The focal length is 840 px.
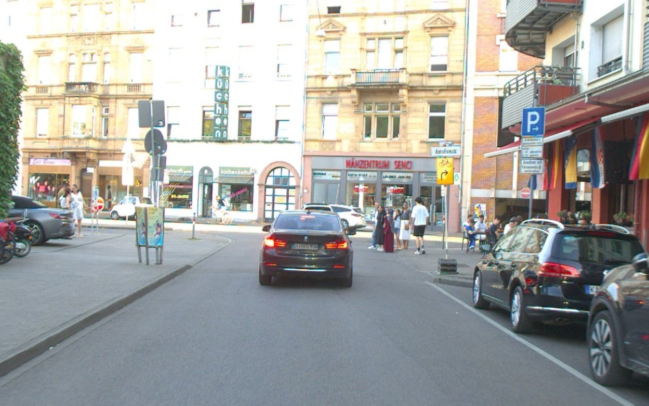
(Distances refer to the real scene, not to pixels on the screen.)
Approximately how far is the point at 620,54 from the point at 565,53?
177 inches

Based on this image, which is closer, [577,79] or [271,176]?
[577,79]

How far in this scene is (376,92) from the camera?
176 ft

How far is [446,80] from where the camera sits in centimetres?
5206

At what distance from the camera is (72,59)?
63142 mm

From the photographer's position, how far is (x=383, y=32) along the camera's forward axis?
53851 millimetres

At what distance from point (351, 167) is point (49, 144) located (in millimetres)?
24342

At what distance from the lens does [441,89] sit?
5201cm

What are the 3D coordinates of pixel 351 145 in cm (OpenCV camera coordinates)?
(174, -356, 5438)

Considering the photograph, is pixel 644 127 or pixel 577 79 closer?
pixel 644 127

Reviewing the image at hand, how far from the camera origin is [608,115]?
60.8 ft

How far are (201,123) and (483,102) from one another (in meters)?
19.7

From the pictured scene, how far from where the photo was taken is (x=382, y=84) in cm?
5276

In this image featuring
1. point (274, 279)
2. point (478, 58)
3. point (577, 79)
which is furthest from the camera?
point (478, 58)

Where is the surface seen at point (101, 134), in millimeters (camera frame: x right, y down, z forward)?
(-16319, -4771, 61811)

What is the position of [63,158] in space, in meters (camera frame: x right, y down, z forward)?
(-19.47, -3.18, 63.00)

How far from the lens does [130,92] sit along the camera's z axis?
60.8 metres

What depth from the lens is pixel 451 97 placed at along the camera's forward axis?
2044 inches

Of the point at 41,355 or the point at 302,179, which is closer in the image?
the point at 41,355

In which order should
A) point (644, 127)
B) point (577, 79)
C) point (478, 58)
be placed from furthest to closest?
point (478, 58)
point (577, 79)
point (644, 127)

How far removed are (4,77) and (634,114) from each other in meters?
14.7

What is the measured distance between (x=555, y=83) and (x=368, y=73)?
92.9ft

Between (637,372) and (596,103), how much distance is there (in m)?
12.2
